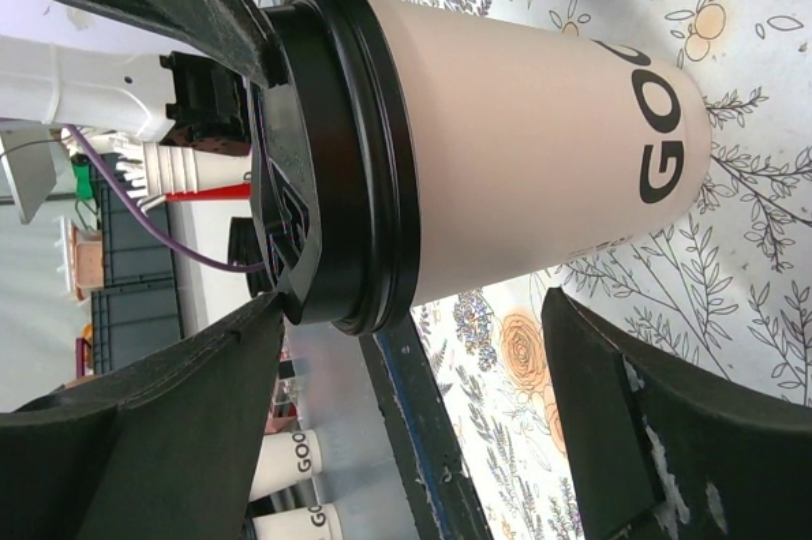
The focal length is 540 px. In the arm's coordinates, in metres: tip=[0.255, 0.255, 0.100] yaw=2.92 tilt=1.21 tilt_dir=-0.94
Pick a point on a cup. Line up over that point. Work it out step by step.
Cup: at (530, 134)
Where the gripper would land: (645, 266)
Error right in the image ≈ 0.028 m (as if seen from straight overhead; perspective puts the point's pixel left of the landing spot)
Error up in the image ≈ 0.046 m
Image right, in the arm's axes = (cos(yaw), sin(yaw)) = (cos(2.92), sin(2.92)) = (-0.976, 0.220)
Image up, in the arm's axes = (-sin(yaw), cos(yaw)) = (-0.220, -0.976)
Move = error right · image right + error up · image up = 0.028 · (-0.976, 0.220) + 0.046 · (-0.220, -0.976) = (-0.037, -0.039) m
New position = tip + move = (0.255, 0.255) + (-0.037, -0.039) = (0.218, 0.216) m
Distance to move = √((-0.037)² + (-0.039)²) = 0.054 m
Lined up before moving (within 0.02 m)? 0.054 ≥ 0.02, so no
